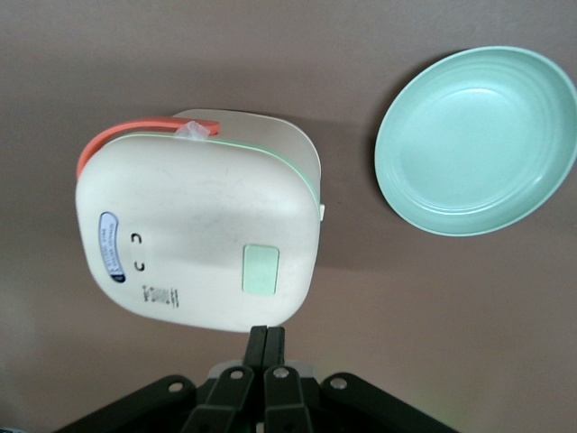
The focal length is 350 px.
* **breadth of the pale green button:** 25mm
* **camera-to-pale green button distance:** 252mm
